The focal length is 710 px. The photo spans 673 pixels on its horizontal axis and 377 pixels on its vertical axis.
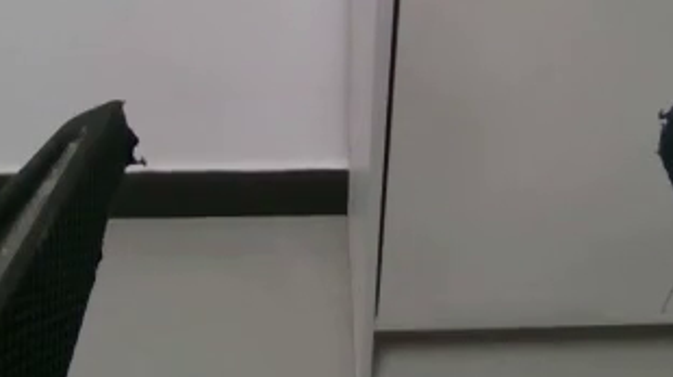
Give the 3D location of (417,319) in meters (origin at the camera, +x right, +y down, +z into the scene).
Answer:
(0.071, 0.117, 0.637)

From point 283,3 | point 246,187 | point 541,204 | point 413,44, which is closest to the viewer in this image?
point 413,44

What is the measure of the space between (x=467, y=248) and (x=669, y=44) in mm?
219

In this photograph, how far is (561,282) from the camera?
2.006 feet

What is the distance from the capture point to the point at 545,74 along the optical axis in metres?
0.461

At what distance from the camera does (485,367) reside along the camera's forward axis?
0.757 meters

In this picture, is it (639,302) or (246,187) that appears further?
(246,187)

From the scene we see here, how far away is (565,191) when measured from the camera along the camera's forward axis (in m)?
0.535

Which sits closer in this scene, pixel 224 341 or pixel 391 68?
pixel 391 68

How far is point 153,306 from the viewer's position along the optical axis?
81.9 centimetres

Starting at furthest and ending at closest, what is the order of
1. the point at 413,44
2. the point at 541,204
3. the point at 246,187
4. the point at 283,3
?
the point at 246,187 > the point at 283,3 > the point at 541,204 > the point at 413,44

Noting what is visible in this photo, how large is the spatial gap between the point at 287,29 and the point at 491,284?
1.139 ft

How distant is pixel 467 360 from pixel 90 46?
0.531m

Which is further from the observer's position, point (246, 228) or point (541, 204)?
point (246, 228)

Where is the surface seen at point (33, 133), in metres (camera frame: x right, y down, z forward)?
(-0.355, -0.065, 0.813)

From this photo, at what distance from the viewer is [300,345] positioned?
0.789 meters

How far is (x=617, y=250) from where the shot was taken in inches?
23.07

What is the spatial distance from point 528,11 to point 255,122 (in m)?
0.457

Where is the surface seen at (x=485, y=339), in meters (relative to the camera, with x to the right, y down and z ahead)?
(0.161, 0.165, 0.779)

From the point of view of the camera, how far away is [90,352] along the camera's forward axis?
0.781 meters

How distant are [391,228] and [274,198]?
1.186 ft

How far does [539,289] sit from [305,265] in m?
0.323

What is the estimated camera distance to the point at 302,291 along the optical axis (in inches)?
32.86
